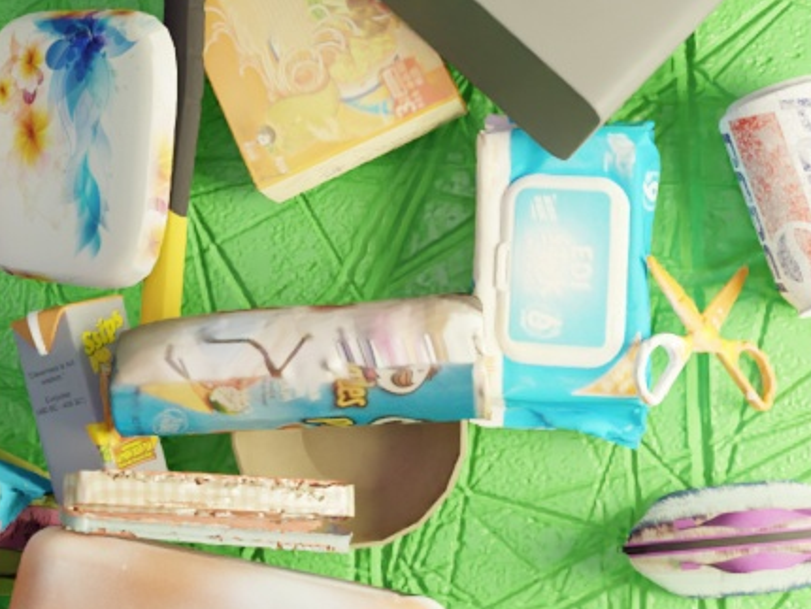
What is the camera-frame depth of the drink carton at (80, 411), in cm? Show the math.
Edge pixels: (65, 304), (109, 470)
True size across the view ≈ 11.1 cm
Size in the image = sqrt((109 - 65)^2 + (470 - 304)^2) = 172 px
Focal length ≈ 1730 px
Distance = focal length * true size / size in the image = 1730 * 11.1 / 172 = 111.6 cm
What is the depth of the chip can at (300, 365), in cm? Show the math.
Edge pixels: (111, 374), (484, 357)
True size across the view ≈ 22.7 cm
Size in the image = sqrt((484 - 111)^2 + (374 - 357)^2) = 373 px
Distance = focal length * true size / size in the image = 1730 * 22.7 / 373 = 105.3 cm
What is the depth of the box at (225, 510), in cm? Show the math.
Edge pixels: (59, 499), (354, 518)
True size across the view ≈ 17.8 cm
Size in the image = sqrt((354 - 59)^2 + (518 - 499)^2) = 296 px
Distance = focal length * true size / size in the image = 1730 * 17.8 / 296 = 104.0 cm
